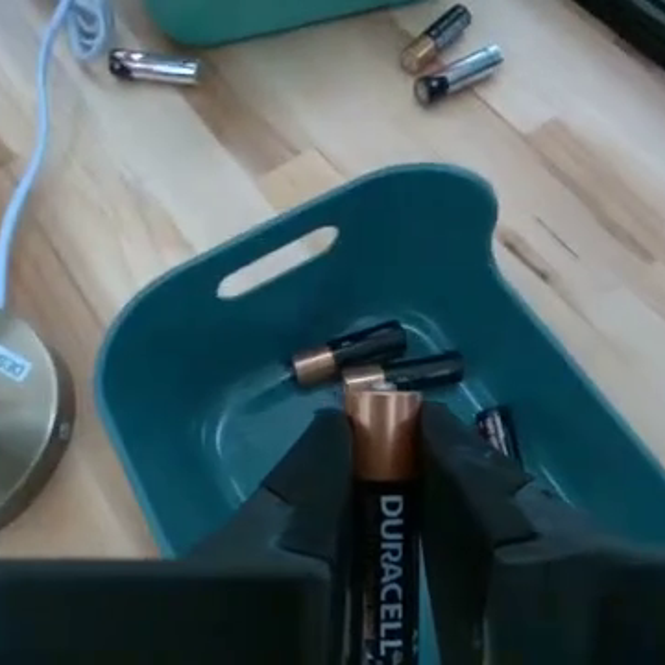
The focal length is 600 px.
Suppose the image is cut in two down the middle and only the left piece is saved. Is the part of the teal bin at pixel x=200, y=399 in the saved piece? yes
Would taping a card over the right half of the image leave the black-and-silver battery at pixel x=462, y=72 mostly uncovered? no
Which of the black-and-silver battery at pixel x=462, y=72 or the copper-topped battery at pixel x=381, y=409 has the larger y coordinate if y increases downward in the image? the copper-topped battery
